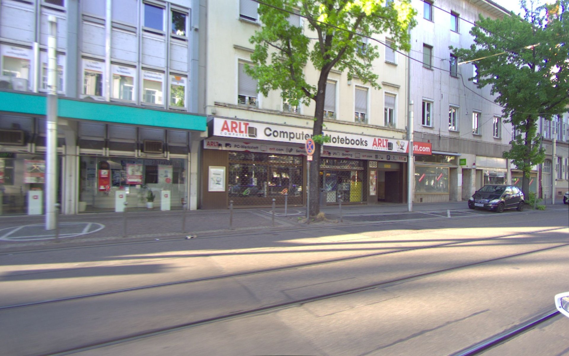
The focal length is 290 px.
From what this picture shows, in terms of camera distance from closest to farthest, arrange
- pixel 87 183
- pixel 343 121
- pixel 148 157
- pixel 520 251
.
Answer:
pixel 520 251, pixel 148 157, pixel 87 183, pixel 343 121

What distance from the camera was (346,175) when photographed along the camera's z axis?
18338 millimetres

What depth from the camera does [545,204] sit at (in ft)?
74.1

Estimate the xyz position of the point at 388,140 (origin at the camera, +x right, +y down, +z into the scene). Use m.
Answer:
(5.98, -2.23, 17.18)

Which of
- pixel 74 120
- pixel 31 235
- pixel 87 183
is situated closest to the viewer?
pixel 31 235

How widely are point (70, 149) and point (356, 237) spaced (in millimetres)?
11142

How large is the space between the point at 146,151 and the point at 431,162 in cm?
1956

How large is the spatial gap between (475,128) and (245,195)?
21.9 meters

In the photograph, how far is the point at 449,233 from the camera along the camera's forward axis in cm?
923

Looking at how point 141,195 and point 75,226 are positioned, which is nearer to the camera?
point 75,226

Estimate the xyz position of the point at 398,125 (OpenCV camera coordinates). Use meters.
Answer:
(7.83, -3.68, 20.40)

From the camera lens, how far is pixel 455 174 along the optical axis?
2376cm

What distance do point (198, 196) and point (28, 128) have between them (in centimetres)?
686

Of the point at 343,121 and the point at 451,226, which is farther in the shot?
the point at 343,121

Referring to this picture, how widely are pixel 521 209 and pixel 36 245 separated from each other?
24132 mm

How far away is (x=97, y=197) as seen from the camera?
14.0 m

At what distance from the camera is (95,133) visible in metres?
12.2

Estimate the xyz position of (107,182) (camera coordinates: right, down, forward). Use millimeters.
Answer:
(-7568, 92, 12299)

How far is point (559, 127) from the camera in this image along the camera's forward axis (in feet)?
110

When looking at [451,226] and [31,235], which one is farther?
[451,226]

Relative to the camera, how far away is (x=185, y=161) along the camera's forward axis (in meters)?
14.1

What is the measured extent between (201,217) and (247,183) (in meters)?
3.40

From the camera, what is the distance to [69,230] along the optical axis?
30.3 ft
